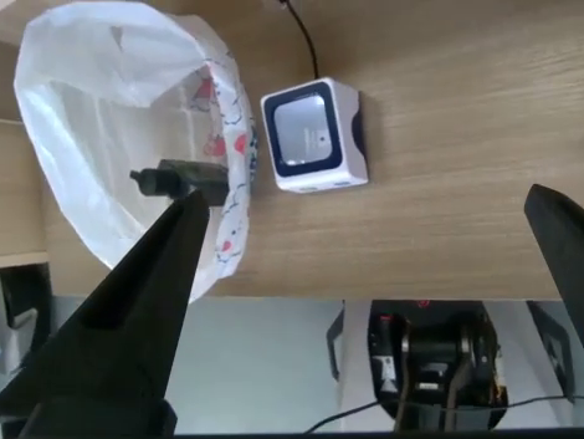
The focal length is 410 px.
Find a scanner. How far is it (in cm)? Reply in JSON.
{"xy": [308, 134], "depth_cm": 43.6}
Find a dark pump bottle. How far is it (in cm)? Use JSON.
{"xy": [185, 180], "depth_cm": 47.6}
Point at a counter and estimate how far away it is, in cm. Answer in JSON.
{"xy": [471, 224], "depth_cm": 42.2}
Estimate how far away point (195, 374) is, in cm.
161.0
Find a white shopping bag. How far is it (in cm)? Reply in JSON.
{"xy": [111, 112], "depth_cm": 53.5}
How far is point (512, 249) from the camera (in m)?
0.406
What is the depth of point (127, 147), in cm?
55.8
